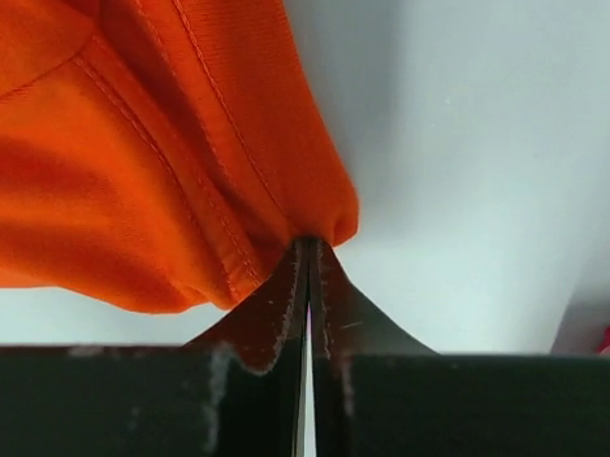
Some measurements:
Of the orange shirt at (40, 139) and the point at (407, 282), which has the smaller depth? -> From the camera's viewpoint, the closer of the orange shirt at (40, 139) and the point at (407, 282) is the orange shirt at (40, 139).
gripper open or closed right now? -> It's closed, with the fingertips nearly together.
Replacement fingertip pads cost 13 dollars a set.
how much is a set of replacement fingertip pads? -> A set costs 13 dollars.
Distance of the point at (536, 296) from the lens? Measure in centimetres. -> The camera is separated from the point at (536, 296) by 19.9 cm.
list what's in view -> orange stitched fabric, pale surface, dark gripper fingers, bit of red at right edge
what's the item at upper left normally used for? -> likely wearing, as clothing
